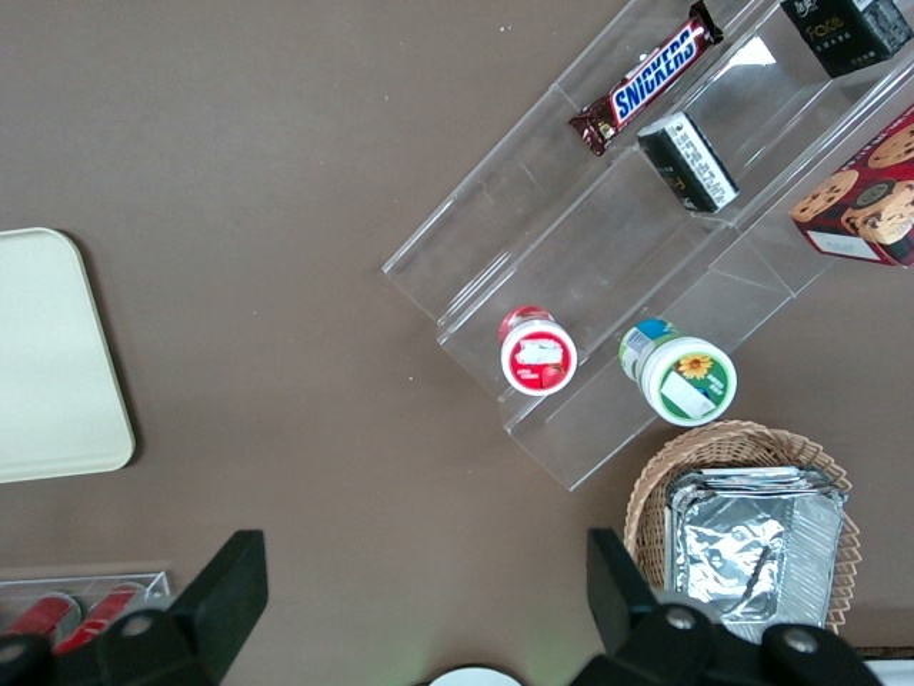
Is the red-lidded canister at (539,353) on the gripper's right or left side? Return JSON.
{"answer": "right"}
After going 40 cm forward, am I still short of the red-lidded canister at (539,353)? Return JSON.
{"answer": false}
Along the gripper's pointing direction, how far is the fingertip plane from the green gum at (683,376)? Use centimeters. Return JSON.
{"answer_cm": 18.4}
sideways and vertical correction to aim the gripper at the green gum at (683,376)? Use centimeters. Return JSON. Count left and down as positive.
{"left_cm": -14.3, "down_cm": -1.0}
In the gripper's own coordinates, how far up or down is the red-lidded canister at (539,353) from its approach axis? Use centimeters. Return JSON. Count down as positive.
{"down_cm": -1.5}
